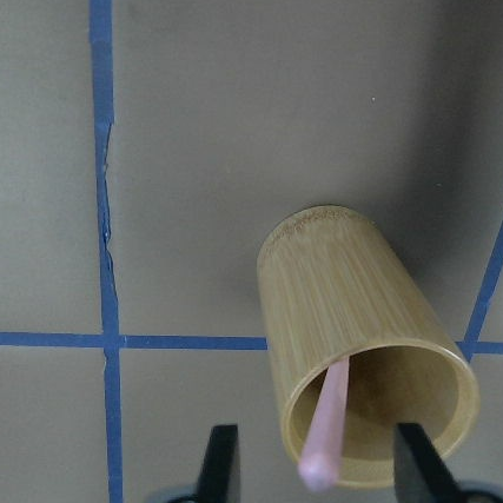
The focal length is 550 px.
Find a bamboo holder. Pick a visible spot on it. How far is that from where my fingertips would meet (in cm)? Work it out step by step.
Where the fingertips would meet: pixel (315, 455), depth ≈ 16.0 cm
Bamboo holder: pixel (339, 298), depth ≈ 23.2 cm
Forward = object depth − fingertip depth = 23.2 − 16.0 = 7.2 cm
Right of the fingertips ≈ 1.5 cm
Down from the fingertips ≈ -4.0 cm
Total distance = √(forward² + right² + down²) = √(7.2² + 1.5² + (-4.0)²) = 8.4 cm
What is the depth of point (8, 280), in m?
0.315
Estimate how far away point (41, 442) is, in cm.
37.4
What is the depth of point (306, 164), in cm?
30.0
